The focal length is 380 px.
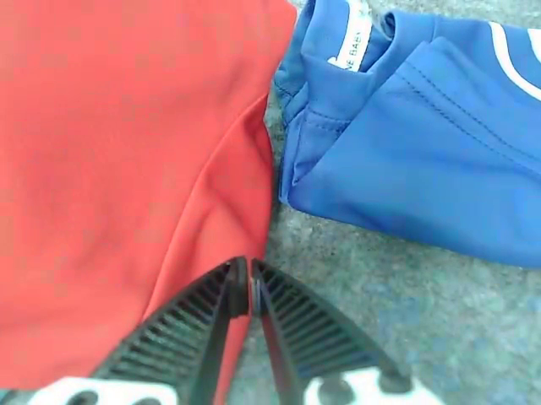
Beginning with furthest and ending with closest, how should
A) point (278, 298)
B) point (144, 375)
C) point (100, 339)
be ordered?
point (100, 339) > point (278, 298) > point (144, 375)

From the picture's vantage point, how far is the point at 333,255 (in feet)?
0.582

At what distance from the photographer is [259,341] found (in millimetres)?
165

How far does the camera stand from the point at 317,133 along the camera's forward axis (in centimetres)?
17.5

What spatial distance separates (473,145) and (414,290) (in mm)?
67

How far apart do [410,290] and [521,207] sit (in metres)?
0.057

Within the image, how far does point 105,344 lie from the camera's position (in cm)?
15.0

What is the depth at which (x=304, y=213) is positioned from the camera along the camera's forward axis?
178 mm

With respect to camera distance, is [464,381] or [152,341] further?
[464,381]

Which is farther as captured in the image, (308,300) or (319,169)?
(319,169)

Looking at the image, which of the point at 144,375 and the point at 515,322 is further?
the point at 515,322

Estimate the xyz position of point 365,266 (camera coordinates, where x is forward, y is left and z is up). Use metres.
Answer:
(0.176, -0.047, -0.031)

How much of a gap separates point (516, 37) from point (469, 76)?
3.9 cm

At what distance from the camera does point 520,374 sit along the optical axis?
163mm

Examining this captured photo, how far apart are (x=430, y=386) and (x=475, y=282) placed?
5.0 centimetres

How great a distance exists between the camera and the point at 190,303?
104mm

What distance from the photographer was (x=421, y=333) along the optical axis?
0.168m

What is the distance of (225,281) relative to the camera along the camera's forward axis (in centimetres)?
11.6

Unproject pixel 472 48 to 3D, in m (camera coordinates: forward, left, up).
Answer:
(0.180, -0.098, 0.070)

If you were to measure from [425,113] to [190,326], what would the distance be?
0.133 m

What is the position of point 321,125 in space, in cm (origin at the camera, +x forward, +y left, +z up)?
(17.4, -2.7, 3.3)

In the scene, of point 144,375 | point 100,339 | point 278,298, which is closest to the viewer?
point 144,375
